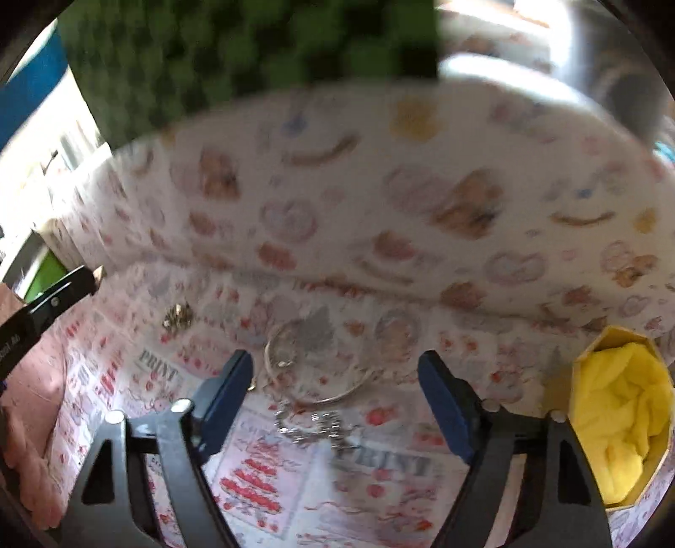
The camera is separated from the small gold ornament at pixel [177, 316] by 188 mm.
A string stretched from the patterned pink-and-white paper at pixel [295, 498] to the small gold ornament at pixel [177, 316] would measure 166 mm.
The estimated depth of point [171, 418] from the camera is 60 mm.
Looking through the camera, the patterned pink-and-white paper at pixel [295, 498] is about 105 mm away.
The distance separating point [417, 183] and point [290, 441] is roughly 148 mm.
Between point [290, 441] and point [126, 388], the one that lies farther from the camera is point [126, 388].
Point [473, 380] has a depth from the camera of 132 mm.
